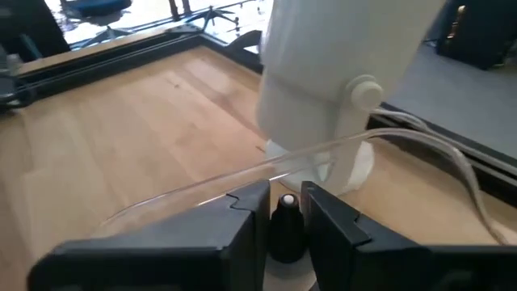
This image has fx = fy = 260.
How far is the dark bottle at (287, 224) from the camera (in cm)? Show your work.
Physical size ≈ 2.3 cm
Edge pixels: (287, 194), (287, 263)
Apparent size = 263 - 194 = 69 px
Distance from the camera = focal length * physical size / apparent size = 260 * 2.3 / 69 = 8.7 cm
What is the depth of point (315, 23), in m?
0.145
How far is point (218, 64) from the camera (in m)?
0.453
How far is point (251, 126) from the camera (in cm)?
31.9
